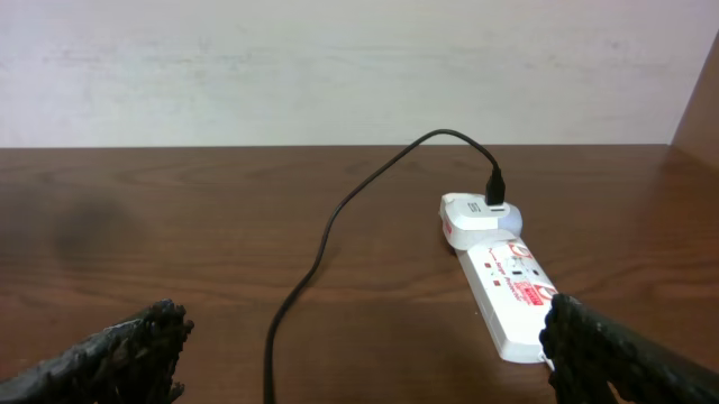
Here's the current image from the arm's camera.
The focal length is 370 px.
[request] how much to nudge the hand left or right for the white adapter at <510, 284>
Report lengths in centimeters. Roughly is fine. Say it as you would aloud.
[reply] Right by thirteen centimetres
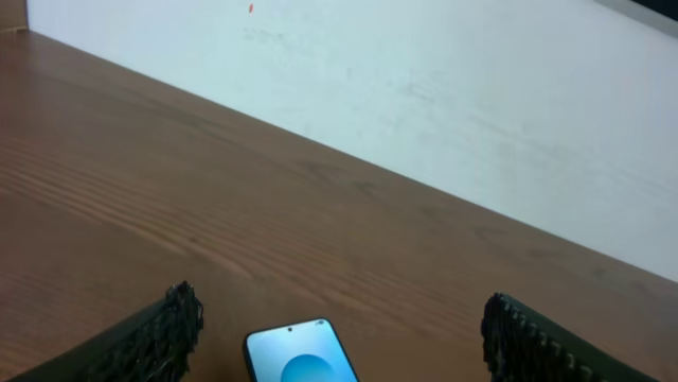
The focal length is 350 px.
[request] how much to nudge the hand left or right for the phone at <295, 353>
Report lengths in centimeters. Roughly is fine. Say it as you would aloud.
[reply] Left by three centimetres
